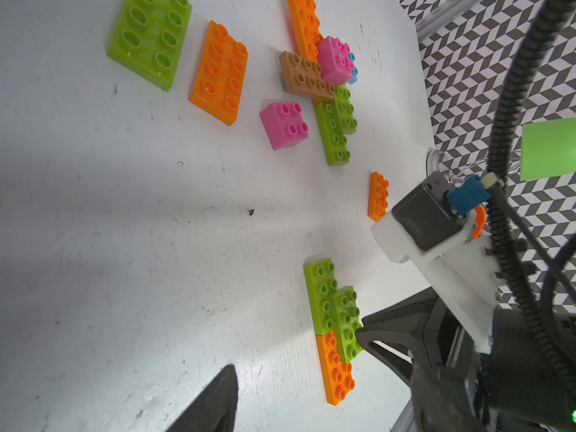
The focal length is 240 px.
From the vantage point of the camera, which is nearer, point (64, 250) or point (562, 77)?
point (64, 250)

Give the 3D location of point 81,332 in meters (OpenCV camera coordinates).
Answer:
(-0.100, 0.054, 0.126)

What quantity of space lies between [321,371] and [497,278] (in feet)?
0.56

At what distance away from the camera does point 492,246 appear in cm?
11.7

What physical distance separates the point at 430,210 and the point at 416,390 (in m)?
0.08

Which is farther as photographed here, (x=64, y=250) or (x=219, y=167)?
(x=219, y=167)

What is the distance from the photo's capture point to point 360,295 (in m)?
0.28

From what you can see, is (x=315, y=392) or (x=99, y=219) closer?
(x=99, y=219)

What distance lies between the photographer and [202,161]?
18.3cm

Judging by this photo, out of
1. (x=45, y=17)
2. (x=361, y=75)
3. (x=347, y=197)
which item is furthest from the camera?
(x=361, y=75)

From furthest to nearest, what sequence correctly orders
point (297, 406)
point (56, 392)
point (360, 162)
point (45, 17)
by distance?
point (360, 162)
point (297, 406)
point (45, 17)
point (56, 392)

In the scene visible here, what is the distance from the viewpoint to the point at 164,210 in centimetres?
16.1

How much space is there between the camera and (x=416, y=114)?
1.704 ft

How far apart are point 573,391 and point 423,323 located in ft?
0.23

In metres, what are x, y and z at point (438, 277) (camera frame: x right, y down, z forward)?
(0.084, 0.032, 0.125)

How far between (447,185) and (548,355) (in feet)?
0.30

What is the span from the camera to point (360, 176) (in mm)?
327

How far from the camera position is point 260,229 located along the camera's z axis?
0.20 m

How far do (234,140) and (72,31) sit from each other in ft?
0.32

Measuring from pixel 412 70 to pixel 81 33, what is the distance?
0.59 m

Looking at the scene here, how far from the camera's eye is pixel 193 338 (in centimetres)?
15.7

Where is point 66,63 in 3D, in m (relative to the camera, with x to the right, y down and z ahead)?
(-0.114, -0.073, 0.145)

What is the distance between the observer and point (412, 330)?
150 mm
